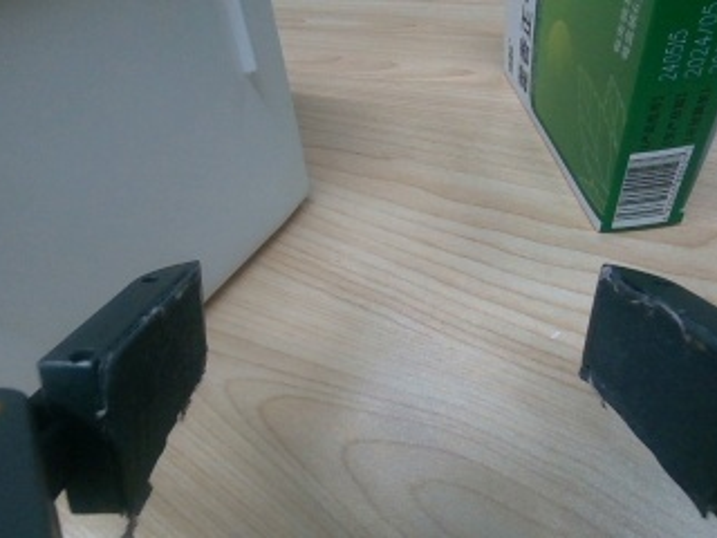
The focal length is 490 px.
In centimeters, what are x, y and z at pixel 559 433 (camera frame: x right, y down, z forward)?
(5.2, 4.3, 12.8)

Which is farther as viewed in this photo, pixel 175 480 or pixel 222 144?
pixel 222 144

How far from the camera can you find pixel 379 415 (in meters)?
0.138

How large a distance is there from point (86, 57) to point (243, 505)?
0.378ft

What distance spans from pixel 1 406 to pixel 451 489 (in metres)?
0.100

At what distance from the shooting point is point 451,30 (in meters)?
0.331

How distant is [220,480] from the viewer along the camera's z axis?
0.130 meters

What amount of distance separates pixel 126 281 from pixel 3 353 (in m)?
0.035

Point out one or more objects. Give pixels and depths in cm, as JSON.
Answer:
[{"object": "worktop", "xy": [411, 337], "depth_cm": 15.6}, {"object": "box wall", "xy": [63, 144], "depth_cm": 11.0}]

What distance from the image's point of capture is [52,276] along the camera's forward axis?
118mm

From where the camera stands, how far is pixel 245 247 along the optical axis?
180 mm

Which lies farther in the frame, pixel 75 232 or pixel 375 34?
pixel 375 34

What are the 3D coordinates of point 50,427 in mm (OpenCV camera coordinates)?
(-40, 21, 62)

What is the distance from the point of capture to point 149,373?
0.236 ft

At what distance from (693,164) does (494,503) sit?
0.122 metres

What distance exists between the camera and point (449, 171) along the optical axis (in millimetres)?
216

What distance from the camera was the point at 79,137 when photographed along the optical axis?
0.369 ft

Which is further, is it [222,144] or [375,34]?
[375,34]
